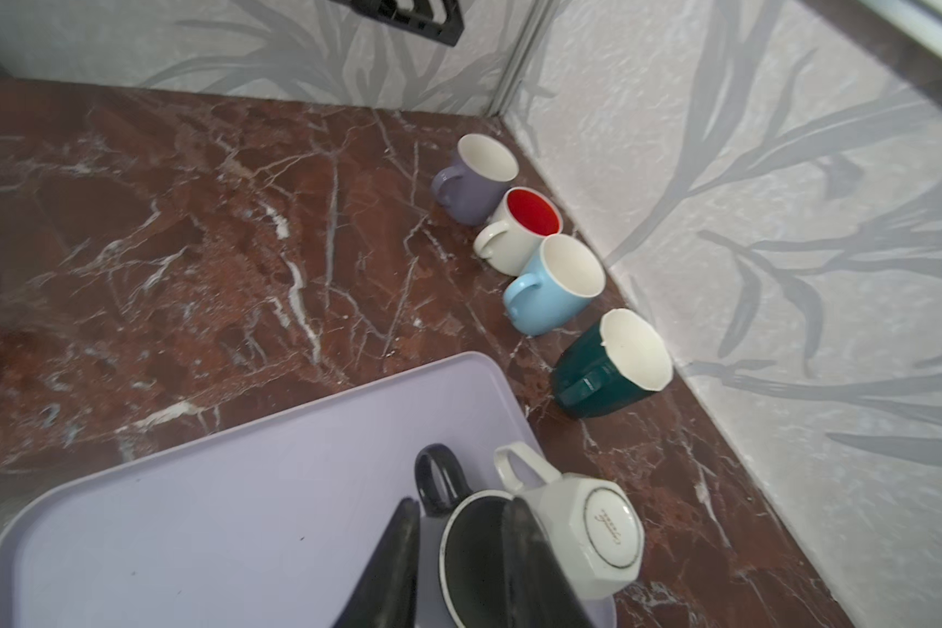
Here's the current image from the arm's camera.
Prompt: If a cloth is pulled across the picture starting from the right edge, which gets covered first: the dark mug at (x=469, y=186) or the teal mug at (x=612, y=369)?
Response: the teal mug

Prompt: In a left-right mirrored copy of the photo, which side of the dark mug at (x=469, y=186) is the teal mug at (x=612, y=369) on, right or left?
Response: left

Prompt: Scrolling through this picture from its lower end, which of the teal mug at (x=612, y=369) or the white mug at (x=517, y=246) do you come across first?
Response: the teal mug

Prompt: If you scatter-plot the objects' pixel coordinates on matplotlib's default y-up axes without inverting them, which of the white mug at (x=517, y=246) or the teal mug at (x=612, y=369) is plotted lower?
Response: the white mug

